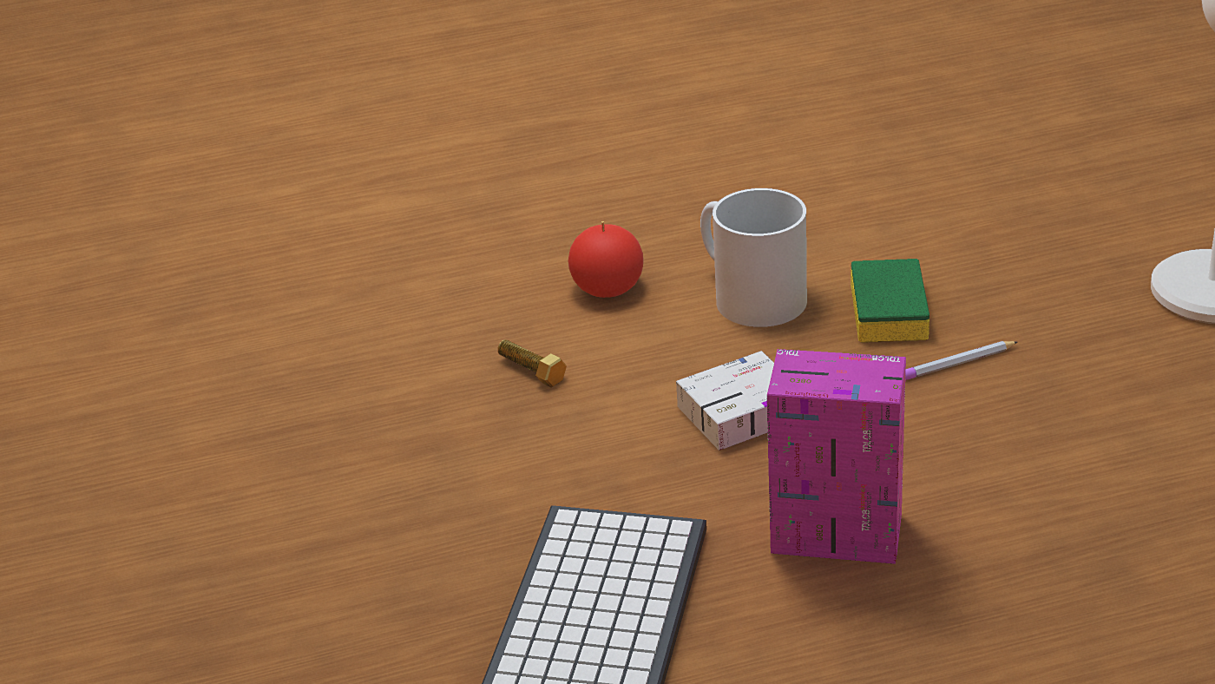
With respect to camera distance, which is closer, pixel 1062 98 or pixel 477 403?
pixel 477 403

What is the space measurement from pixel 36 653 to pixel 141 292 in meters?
0.522

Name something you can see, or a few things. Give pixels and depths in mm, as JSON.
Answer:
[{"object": "box", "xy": [728, 399], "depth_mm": 1576}]

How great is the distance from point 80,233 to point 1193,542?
46.66 inches

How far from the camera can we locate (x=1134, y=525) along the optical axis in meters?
1.449

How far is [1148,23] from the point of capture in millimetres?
2202

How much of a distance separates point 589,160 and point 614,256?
0.303 metres

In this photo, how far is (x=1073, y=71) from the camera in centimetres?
210.9

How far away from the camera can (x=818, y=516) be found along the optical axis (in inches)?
55.83

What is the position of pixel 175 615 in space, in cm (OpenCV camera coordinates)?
(-34.1, 21.6, 143.8)

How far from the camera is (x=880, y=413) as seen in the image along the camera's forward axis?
1351 millimetres

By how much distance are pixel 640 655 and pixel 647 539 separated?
0.131m

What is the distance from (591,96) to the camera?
214.1 cm

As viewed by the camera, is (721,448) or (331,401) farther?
(331,401)

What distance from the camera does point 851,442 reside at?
1.371m

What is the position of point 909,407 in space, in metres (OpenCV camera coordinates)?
(0.265, 0.058, 1.598)

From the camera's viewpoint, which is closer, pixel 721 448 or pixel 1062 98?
pixel 721 448

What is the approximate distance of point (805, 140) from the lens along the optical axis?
6.616 ft
